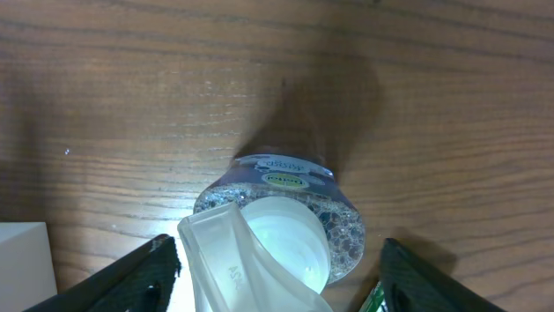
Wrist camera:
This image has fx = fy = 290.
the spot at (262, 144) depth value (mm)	222
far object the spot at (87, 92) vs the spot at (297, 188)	spot at (87, 92)
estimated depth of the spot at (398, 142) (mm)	218
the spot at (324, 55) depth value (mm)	210
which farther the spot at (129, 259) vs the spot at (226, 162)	spot at (226, 162)
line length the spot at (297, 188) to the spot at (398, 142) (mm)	126
